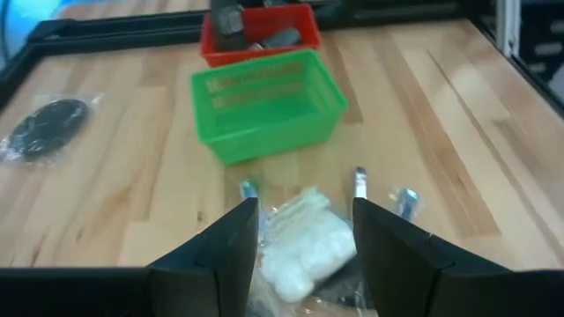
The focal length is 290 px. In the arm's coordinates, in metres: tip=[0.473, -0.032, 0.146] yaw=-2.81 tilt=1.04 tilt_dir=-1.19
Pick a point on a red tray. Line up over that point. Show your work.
Red tray: pixel (265, 20)
Where the gripper would land: (313, 307)
Gap right in the image ≈ -0.043 m
Gap up in the image ≈ 0.368 m
Image right, in the arm's axes = (cos(yaw), sin(yaw)) = (cos(-2.81), sin(-2.81)) = (-0.946, -0.326)
Image up, in the arm's axes = (-sin(yaw), cos(yaw)) = (0.326, -0.946)
Move = gap right × image right + gap up × image up = -0.043 × (-0.946, -0.326) + 0.368 × (0.326, -0.946) = (0.161, -0.334) m
Goal = tip + move = (0.473, -0.032) + (0.161, -0.334) = (0.634, -0.366) m
Length of the move = √(0.161² + (-0.334)²) = 0.371 m
Lined up before moving (within 0.02 m)? 0.371 ≥ 0.02, so no
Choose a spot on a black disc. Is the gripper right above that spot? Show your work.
Black disc: pixel (49, 127)
Where the gripper would land: (313, 307)
Gap right in the image ≈ -0.323 m
Gap up in the image ≈ 0.211 m
Image right, in the arm's axes = (cos(yaw), sin(yaw)) = (cos(-2.81), sin(-2.81)) = (-0.946, -0.326)
Image up, in the arm's axes = (-sin(yaw), cos(yaw)) = (0.326, -0.946)
Move = gap right × image right + gap up × image up = -0.323 × (-0.946, -0.326) + 0.211 × (0.326, -0.946) = (0.374, -0.094) m
Goal = tip + move = (0.473, -0.032) + (0.374, -0.094) = (0.847, -0.126) m
Length of the move = √(0.374² + (-0.094)²) = 0.386 m
Lined up (within 0.02 m)? 0.386 ≥ 0.02, so no
